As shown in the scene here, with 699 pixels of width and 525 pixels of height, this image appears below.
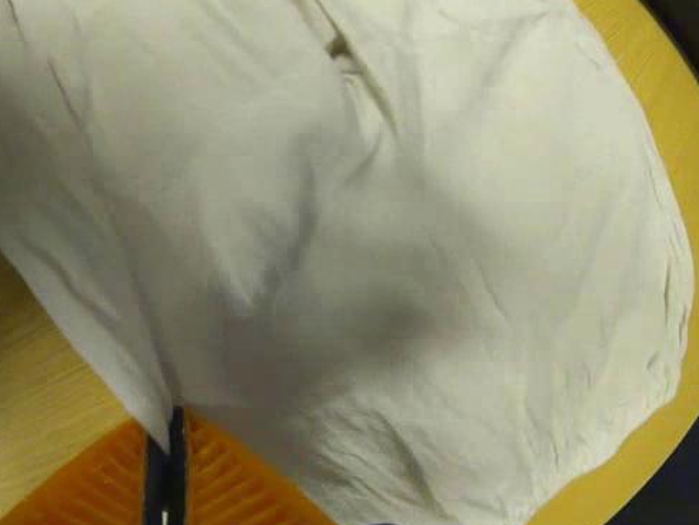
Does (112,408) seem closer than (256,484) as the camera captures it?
No

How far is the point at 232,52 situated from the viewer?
0.566 feet

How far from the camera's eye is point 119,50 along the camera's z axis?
0.518ft

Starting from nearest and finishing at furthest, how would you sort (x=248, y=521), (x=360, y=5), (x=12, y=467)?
(x=248, y=521), (x=12, y=467), (x=360, y=5)

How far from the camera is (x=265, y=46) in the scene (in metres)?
0.176

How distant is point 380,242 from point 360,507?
0.415 feet

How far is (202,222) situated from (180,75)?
7.3 cm

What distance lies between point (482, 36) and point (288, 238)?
165 mm

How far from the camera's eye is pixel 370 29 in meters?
0.191

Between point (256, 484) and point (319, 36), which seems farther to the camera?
point (319, 36)

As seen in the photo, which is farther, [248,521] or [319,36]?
[319,36]

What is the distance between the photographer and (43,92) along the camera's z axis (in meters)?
0.147

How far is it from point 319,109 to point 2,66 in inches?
5.70

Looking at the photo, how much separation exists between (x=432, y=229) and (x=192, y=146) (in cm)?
10.4

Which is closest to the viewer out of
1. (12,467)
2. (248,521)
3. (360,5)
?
(248,521)

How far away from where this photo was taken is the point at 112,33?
0.517ft

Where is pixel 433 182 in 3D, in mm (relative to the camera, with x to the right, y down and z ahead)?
(37, -36, 191)

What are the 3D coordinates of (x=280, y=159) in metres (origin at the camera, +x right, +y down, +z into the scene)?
(-0.026, -0.045, 0.173)

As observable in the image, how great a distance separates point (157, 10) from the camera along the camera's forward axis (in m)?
0.165

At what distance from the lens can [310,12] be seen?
18.4 centimetres

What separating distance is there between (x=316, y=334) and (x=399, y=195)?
0.070 metres

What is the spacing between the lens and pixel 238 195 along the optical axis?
0.167 meters

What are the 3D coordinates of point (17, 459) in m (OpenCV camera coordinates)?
(-0.129, 0.103, 0.141)
